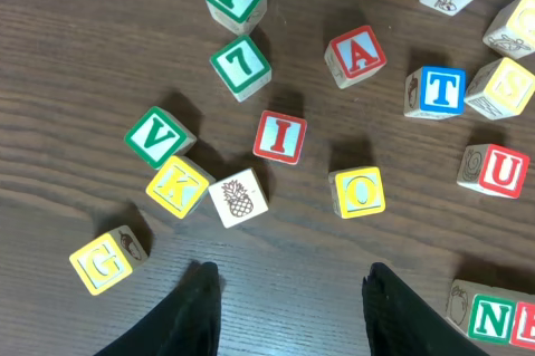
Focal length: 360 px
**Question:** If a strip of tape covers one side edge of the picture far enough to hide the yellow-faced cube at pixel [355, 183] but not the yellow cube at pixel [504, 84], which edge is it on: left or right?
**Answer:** left

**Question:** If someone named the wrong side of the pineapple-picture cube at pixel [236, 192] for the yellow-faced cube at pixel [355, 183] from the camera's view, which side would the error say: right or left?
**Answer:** left

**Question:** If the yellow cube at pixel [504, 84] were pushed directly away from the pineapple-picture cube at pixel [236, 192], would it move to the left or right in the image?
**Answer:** right

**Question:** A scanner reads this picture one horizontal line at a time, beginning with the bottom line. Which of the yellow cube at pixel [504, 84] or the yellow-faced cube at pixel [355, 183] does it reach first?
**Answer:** the yellow-faced cube

